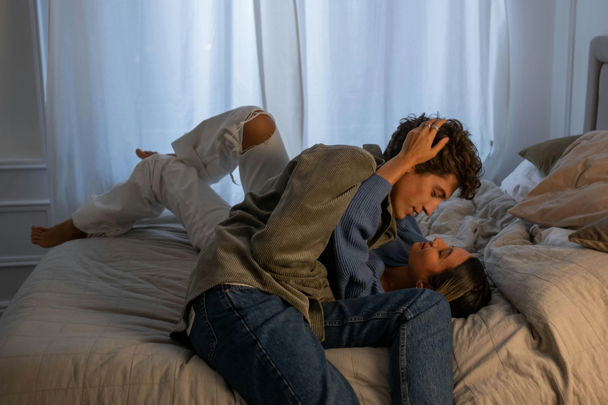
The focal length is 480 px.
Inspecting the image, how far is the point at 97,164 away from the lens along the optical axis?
2475 millimetres

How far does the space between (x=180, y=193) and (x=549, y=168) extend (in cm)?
143

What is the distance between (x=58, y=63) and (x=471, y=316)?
2.21m

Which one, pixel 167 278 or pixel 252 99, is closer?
pixel 167 278

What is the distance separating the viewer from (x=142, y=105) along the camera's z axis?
2.55 metres

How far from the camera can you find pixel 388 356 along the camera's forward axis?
104cm

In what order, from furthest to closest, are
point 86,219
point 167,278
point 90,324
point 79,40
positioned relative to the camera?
point 79,40
point 86,219
point 167,278
point 90,324

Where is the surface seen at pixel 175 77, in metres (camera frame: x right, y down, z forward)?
(-0.68, -0.66, 2.56)

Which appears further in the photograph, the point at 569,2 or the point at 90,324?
the point at 569,2

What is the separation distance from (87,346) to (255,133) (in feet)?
3.23

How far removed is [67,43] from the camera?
7.77ft

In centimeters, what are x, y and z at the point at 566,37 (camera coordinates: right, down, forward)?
(141, -89, 260)

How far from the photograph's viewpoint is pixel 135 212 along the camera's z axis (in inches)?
71.1

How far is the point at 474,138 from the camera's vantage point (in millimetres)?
2885

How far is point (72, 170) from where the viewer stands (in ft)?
7.97

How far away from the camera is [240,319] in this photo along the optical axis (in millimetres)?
916

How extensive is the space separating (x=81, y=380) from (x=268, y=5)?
6.96 ft

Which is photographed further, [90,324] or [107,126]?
[107,126]

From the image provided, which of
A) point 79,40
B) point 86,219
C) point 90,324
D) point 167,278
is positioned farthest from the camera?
point 79,40

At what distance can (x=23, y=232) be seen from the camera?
251cm

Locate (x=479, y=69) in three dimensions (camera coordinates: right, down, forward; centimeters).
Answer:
(101, -76, 277)

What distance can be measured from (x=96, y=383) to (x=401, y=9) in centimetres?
245

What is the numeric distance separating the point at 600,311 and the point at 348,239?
0.59m
